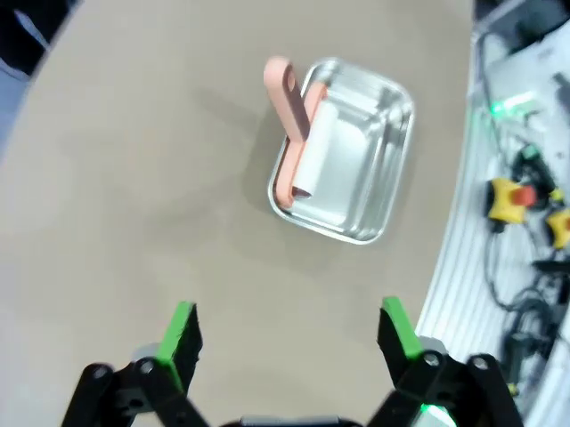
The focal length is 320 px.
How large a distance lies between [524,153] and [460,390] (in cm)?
71.1

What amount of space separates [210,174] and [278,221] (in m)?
0.093

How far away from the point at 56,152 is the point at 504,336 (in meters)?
0.882

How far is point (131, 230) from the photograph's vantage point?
33.6cm

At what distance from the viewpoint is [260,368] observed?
0.352 metres

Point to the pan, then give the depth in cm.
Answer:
(343, 165), 37.8 cm

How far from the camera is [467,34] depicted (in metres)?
0.430

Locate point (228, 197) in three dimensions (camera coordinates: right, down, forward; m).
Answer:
(-0.062, -0.024, 0.355)

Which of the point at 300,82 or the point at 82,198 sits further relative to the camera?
the point at 300,82

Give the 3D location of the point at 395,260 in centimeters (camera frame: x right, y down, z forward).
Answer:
(13.8, 5.2, 38.3)

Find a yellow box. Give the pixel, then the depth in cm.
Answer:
(508, 200), 52.4 cm

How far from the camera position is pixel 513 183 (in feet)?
1.733

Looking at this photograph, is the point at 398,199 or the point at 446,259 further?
the point at 446,259

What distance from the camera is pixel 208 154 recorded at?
13.90 inches

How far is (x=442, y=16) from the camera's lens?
42.4cm

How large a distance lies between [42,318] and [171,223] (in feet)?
0.712

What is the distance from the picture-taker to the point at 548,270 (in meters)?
0.505

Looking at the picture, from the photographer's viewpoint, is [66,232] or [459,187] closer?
[66,232]

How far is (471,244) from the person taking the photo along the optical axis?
0.568m
